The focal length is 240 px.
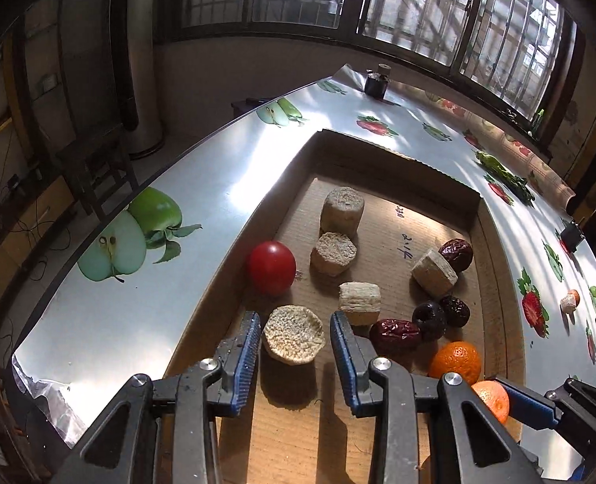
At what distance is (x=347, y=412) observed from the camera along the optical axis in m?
0.11

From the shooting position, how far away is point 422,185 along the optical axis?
23.6cm

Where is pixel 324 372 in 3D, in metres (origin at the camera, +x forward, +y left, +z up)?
(0.122, -0.015, -0.073)

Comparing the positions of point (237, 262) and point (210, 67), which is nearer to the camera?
point (237, 262)

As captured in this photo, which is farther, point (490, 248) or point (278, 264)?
point (490, 248)

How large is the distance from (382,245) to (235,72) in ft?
5.03

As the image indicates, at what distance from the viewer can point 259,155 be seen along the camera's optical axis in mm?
245

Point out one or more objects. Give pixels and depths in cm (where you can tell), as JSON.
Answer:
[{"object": "cardboard box", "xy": [397, 158], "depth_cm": 22.9}, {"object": "red tomato", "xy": [271, 267], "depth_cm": 13.3}, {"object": "small dark jar", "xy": [377, 81], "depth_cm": 49.1}, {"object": "round beige cake", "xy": [294, 340], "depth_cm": 11.2}, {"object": "held orange", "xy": [491, 400]}]

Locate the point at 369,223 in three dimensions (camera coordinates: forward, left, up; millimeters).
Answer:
(203, -62, 16)

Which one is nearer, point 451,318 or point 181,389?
point 181,389

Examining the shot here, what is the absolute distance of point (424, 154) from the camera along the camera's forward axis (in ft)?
1.10

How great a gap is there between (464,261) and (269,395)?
0.18 m

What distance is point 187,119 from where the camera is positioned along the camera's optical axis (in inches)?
60.76

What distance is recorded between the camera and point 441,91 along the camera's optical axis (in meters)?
0.90

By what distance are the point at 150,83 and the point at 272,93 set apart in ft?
2.99

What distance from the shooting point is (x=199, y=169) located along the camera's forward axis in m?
0.20

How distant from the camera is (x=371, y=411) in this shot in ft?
0.20

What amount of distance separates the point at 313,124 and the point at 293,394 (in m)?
0.34
